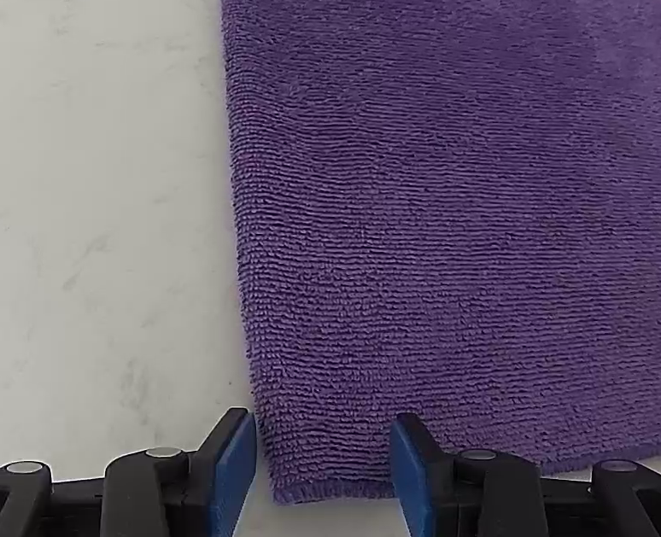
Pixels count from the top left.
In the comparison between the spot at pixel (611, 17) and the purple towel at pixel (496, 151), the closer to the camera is the purple towel at pixel (496, 151).
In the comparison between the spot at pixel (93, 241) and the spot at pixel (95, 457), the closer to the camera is the spot at pixel (95, 457).
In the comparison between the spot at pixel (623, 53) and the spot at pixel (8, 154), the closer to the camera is the spot at pixel (8, 154).
